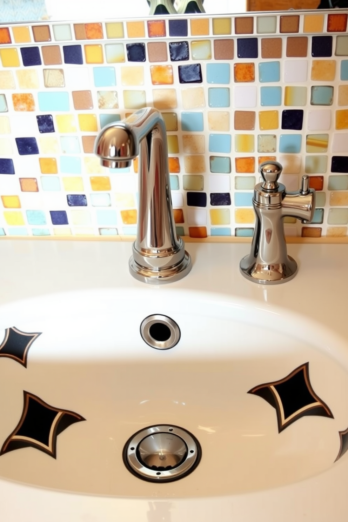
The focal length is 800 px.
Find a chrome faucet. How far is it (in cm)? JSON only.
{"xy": [152, 193], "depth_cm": 70.1}
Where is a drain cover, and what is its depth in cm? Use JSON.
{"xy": [161, 453], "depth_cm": 69.5}
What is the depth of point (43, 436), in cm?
68.4
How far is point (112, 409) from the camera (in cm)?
72.3
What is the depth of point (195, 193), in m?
0.770
